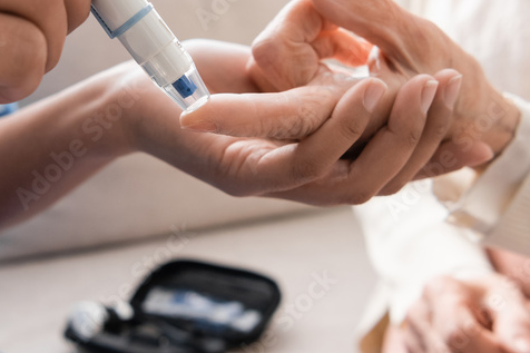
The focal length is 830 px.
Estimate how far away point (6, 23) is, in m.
0.22
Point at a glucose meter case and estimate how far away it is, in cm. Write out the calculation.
Location: (183, 316)
Opposite edges: (65, 336), (278, 296)
Apparent span = √((278 - 65)² + (336 - 296)²) = 217 px
True span ≈ 12.6 cm
Depth = focal length × true span / apparent span = 830 × 12.6 / 217 = 48.2 cm
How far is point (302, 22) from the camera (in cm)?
31.9
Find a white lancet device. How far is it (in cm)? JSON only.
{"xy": [144, 33], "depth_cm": 24.6}
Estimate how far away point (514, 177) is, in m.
0.35
